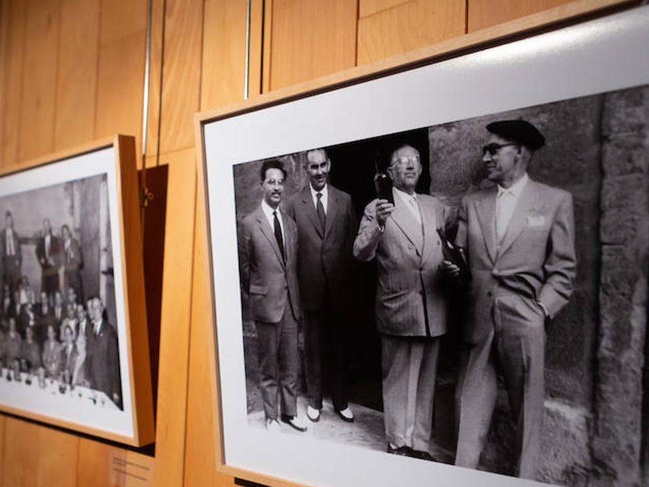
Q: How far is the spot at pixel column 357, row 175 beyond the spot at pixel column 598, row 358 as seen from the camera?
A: 6.5 inches
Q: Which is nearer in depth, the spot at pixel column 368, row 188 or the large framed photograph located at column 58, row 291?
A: the spot at pixel column 368, row 188
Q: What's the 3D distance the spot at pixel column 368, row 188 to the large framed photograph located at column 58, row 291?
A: 27.5 inches
